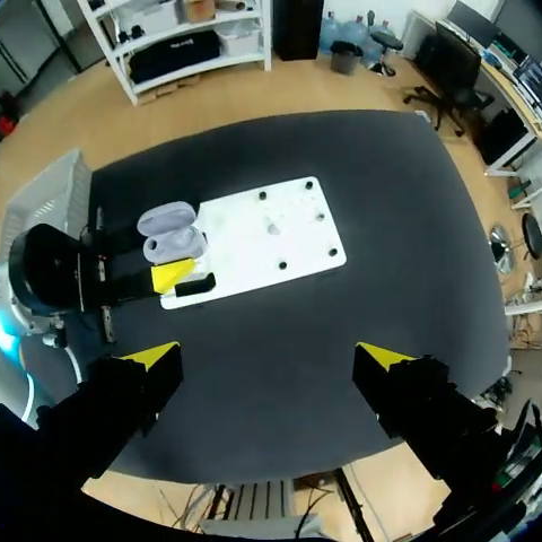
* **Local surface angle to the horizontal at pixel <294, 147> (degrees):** 0°
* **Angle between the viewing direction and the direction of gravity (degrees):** 11°
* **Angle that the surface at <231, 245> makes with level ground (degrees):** 0°
